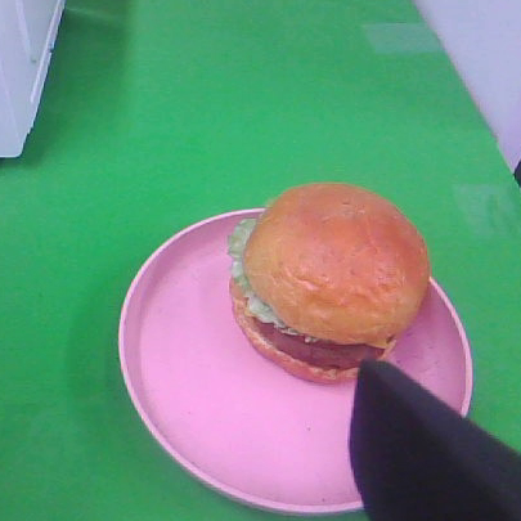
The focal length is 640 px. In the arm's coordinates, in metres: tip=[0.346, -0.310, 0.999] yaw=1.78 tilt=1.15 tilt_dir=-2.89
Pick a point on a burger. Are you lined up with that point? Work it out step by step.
Burger: pixel (331, 275)
Spot straight below the gripper: below the picture
Error right in the picture ≈ 0.076 m
Error up in the picture ≈ 0.154 m
Picture right, in the arm's axes = (cos(yaw), sin(yaw)) = (cos(1.78), sin(1.78)) = (-0.208, 0.978)
Picture up, in the arm's axes = (-sin(yaw), cos(yaw)) = (-0.978, -0.208)
Move = error right × picture right + error up × picture up = 0.076 × (-0.208, 0.978) + 0.154 × (-0.978, -0.208) = (-0.166, 0.042) m
Goal = tip + move = (0.346, -0.310) + (-0.166, 0.042) = (0.180, -0.268) m
Length of the move = √((-0.166)² + 0.042²) = 0.171 m
Lined up (within 0.02 m)? 0.171 ≥ 0.02, so no
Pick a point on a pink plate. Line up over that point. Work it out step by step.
Pink plate: pixel (188, 423)
Spot straight below the gripper: below the picture
Error right in the picture ≈ -0.002 m
Error up in the picture ≈ 0.121 m
Picture right, in the arm's axes = (cos(yaw), sin(yaw)) = (cos(1.78), sin(1.78)) = (-0.208, 0.978)
Picture up, in the arm's axes = (-sin(yaw), cos(yaw)) = (-0.978, -0.208)
Move = error right × picture right + error up × picture up = -0.002 × (-0.208, 0.978) + 0.121 × (-0.978, -0.208) = (-0.118, -0.027) m
Goal = tip + move = (0.346, -0.310) + (-0.118, -0.027) = (0.228, -0.337) m
Length of the move = √((-0.118)² + (-0.027)²) = 0.121 m
Lined up already (within 0.02 m)? 0.121 ≥ 0.02, so no
